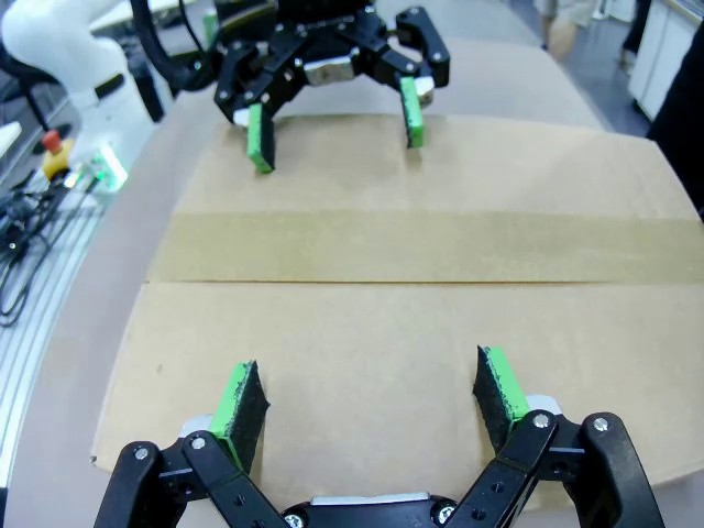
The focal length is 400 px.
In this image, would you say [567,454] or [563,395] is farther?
[563,395]

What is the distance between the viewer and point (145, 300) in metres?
0.170

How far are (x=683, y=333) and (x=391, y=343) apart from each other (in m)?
0.144

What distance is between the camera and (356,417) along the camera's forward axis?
0.136m

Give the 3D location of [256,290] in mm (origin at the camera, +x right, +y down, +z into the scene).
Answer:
(-42, 8, 171)

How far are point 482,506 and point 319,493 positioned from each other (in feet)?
0.226

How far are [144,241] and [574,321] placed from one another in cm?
36.0

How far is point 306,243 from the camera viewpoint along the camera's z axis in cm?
18.6

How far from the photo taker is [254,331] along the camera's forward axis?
15.9 centimetres

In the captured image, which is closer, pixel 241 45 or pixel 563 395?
pixel 563 395

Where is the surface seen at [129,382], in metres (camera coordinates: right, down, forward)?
(-0.094, 0.046, 0.146)

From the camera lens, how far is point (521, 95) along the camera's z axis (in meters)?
0.477

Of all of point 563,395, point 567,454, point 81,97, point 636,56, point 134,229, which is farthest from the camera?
point 636,56

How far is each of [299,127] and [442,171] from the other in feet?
0.355

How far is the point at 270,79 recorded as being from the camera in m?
0.225

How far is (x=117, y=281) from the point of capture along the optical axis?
32.5cm

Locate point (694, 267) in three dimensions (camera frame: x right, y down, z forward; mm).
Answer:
(190, -3, 166)

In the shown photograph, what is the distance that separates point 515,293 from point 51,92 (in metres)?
3.566

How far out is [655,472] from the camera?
110 millimetres

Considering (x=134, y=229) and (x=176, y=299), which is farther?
(x=134, y=229)

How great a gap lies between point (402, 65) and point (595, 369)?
0.625ft

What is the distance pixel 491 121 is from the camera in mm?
251

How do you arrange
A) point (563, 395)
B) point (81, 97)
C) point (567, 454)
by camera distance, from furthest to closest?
point (81, 97)
point (563, 395)
point (567, 454)
